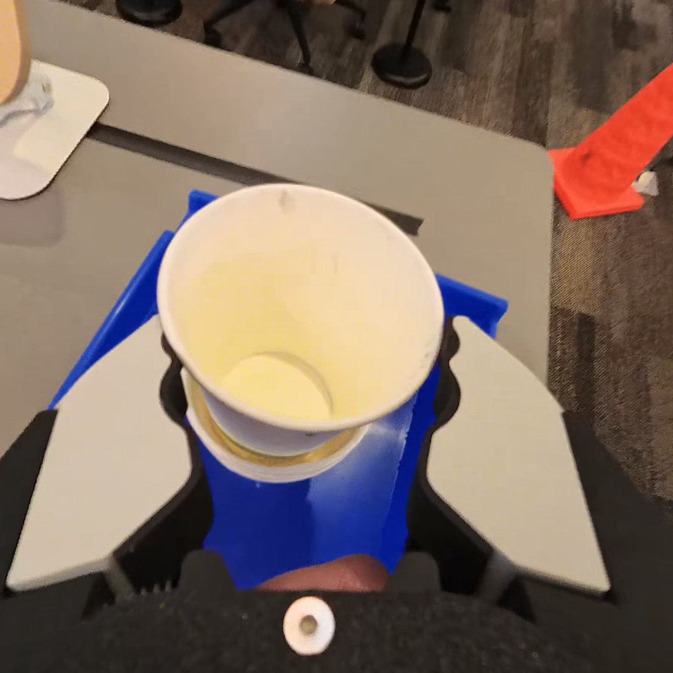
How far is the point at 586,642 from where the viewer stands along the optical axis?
52 millimetres

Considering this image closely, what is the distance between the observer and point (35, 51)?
0.421 m

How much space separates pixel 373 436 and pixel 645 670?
0.865ft

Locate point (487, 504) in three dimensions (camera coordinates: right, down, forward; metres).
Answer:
(0.025, 0.028, 0.069)

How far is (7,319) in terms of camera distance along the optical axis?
30.2 centimetres

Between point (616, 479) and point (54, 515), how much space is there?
3.77 inches

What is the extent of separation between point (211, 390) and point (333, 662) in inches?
2.77

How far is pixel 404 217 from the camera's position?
1.346 ft

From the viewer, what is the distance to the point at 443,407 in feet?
0.339

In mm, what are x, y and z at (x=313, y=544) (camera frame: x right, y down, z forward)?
(-17, 142, 273)

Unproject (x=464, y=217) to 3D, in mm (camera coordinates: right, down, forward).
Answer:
(128, -119, 423)

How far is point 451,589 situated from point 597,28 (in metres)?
2.719

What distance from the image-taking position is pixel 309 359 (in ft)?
0.628

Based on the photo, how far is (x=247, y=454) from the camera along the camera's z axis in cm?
16.5

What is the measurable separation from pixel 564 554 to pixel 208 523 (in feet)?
0.197

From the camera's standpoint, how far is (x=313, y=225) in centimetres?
15.4

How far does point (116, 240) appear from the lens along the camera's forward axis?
347mm

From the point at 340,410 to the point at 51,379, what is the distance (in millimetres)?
243
